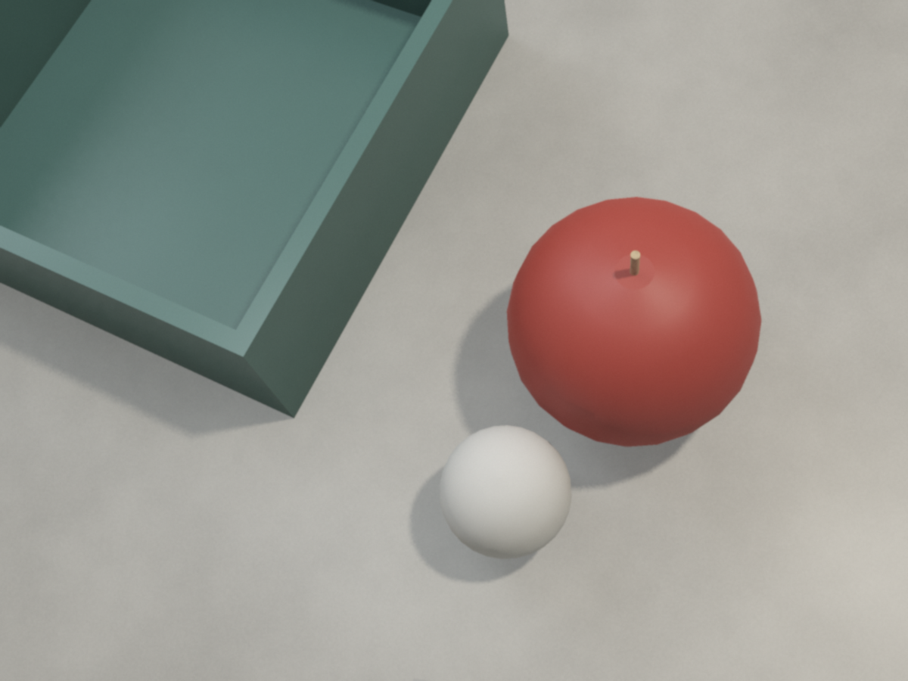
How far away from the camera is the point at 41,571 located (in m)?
0.360

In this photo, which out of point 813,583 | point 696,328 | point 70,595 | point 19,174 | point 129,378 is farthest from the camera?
point 19,174

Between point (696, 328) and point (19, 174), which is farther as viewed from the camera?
point (19, 174)

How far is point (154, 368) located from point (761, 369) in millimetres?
206

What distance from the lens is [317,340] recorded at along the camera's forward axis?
1.189ft

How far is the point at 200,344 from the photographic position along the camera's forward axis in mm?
331

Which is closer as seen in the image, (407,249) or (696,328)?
(696,328)

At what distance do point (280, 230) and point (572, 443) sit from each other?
0.429ft

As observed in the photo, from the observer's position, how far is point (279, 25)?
43.0 cm

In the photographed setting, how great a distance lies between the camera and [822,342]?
35.6cm

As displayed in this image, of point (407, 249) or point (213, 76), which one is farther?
point (213, 76)

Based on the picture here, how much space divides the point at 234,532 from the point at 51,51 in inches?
8.46

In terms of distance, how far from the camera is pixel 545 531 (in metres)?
0.317

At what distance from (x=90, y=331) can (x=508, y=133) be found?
6.57 inches

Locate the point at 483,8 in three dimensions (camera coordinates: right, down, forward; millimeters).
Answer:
(10, -116, 384)

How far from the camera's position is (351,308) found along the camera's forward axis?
37.9 centimetres

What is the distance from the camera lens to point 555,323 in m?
0.304

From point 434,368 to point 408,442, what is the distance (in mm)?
27

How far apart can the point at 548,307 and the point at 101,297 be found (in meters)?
0.139

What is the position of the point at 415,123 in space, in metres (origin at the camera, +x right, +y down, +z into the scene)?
(-0.013, -0.073, 0.368)

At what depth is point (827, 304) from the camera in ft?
1.185

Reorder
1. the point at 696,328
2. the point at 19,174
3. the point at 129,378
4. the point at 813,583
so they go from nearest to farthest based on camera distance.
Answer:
the point at 696,328, the point at 813,583, the point at 129,378, the point at 19,174

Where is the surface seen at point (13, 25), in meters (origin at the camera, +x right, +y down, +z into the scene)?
(-0.167, -0.119, 0.414)
